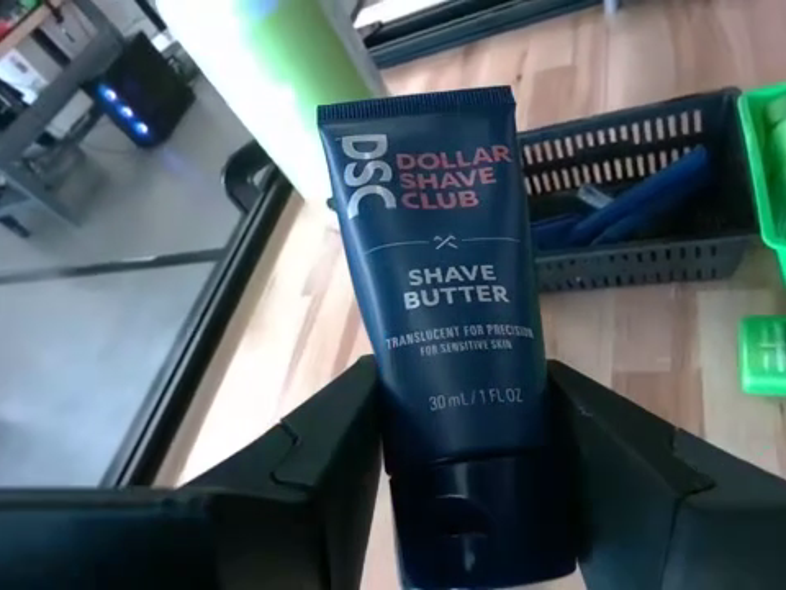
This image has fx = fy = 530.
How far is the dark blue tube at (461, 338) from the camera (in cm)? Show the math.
Actual size ≈ 2.9 cm
Opposite edges: (375, 351), (539, 328)
Size in the image = √((539 − 375)² + (351 − 328)²) = 166 px
Distance from the camera = focal length × actual size ÷ size in the image = 530 × 2.9 ÷ 166 = 9.3 cm
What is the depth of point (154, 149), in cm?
327.8
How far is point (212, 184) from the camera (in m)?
2.626
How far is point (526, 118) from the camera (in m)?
0.462
